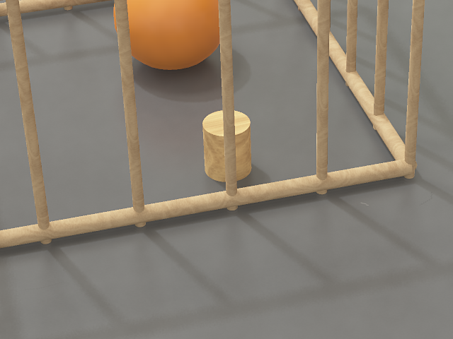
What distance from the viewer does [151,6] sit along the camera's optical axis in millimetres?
810

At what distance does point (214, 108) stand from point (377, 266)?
0.177 metres

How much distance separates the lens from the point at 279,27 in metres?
0.894

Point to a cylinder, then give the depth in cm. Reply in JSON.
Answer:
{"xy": [217, 145], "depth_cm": 73.9}

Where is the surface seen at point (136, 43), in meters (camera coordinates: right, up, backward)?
(-0.056, 0.078, -0.823)

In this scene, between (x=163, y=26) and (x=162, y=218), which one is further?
(x=163, y=26)

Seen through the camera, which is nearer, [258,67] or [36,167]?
[36,167]

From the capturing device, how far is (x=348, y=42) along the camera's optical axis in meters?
0.813

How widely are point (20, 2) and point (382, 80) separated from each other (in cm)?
27.9

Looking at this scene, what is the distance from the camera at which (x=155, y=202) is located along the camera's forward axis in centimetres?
73.8

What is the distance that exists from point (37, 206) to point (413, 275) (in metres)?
0.198

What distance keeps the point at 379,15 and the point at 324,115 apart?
0.248 feet

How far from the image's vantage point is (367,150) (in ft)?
2.534

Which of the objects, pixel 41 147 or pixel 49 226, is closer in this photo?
pixel 49 226

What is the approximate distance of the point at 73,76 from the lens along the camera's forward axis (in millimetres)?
851

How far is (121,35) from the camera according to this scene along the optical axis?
65.2 cm

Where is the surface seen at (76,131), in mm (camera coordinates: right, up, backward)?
(-89, 23, -799)

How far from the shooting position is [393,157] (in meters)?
0.758
